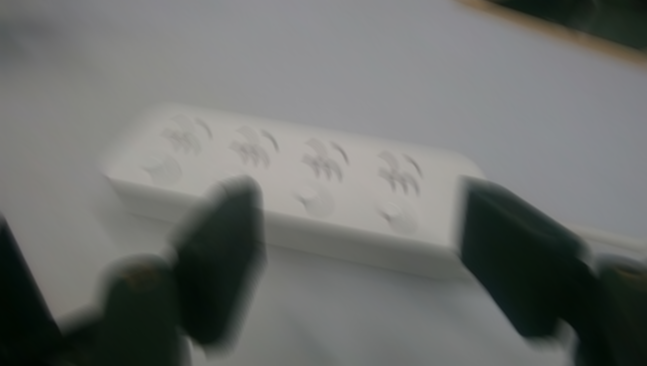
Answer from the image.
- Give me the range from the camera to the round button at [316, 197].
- 6.6 in
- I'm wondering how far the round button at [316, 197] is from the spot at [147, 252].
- 3.8 in
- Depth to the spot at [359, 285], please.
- 6.7 in
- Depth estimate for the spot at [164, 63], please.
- 12.2 in
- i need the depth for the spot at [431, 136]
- 10.0 in
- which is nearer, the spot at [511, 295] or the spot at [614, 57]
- the spot at [511, 295]
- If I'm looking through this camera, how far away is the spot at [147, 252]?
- 7.0 in
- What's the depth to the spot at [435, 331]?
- 6.2 in
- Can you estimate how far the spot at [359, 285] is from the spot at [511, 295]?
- 3.9 in
